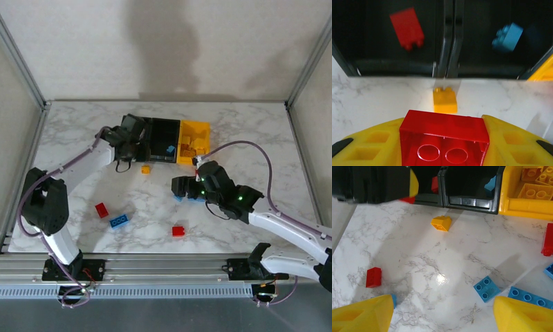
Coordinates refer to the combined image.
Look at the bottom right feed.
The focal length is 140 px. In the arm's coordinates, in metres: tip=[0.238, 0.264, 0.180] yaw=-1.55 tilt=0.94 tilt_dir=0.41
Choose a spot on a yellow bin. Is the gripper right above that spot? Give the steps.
Yellow bin: pixel (539, 211)
Spot straight below the gripper: (488, 306)
Offset right in the picture ~ 0.100 m
Offset up in the picture ~ 0.136 m
Picture right, in the arm's axes = (cos(yaw), sin(yaw)) = (cos(-1.55), sin(-1.55)) = (0.021, -1.000)
Picture up, in the arm's axes = (-sin(yaw), cos(yaw)) = (1.000, 0.021)
Move = offset right * picture right + offset up * picture up = 0.100 * (0.021, -1.000) + 0.136 * (1.000, 0.021) = (0.138, -0.097) m
New position = tip + move = (0.238, 0.264) + (0.138, -0.097) = (0.376, 0.167) m
Distance to move = sqrt(0.138**2 + (-0.097)**2) = 0.169 m
Lined up (within 0.02 m)? 0.169 >= 0.02, so no
